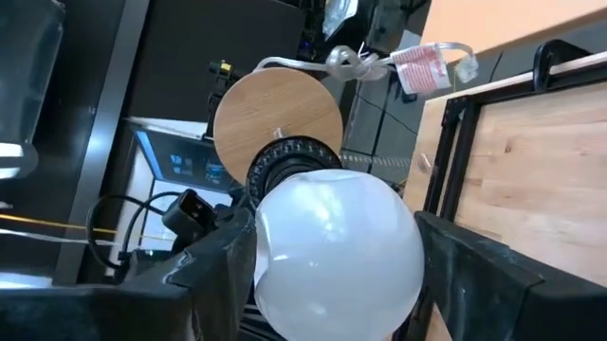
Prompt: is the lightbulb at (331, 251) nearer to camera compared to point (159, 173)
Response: yep

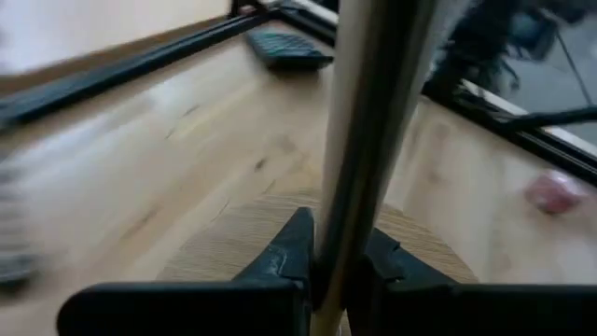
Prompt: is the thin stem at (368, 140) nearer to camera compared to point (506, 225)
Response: yep

